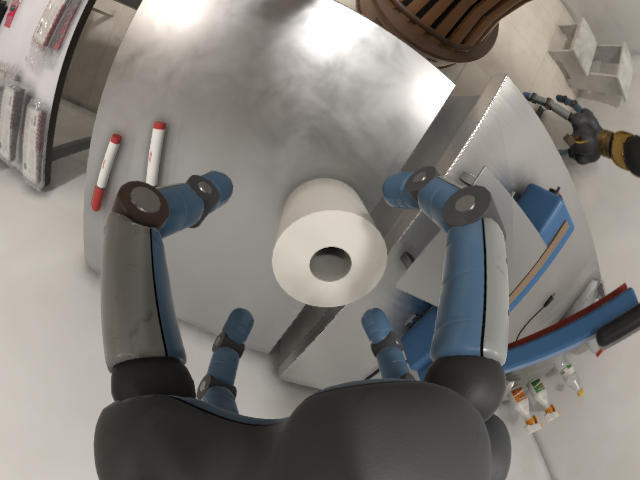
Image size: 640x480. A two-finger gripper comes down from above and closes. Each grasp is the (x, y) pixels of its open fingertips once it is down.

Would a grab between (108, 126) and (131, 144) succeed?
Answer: No

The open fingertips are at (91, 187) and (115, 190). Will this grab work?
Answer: Yes

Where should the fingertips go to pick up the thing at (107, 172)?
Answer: [[97, 166], [117, 182]]

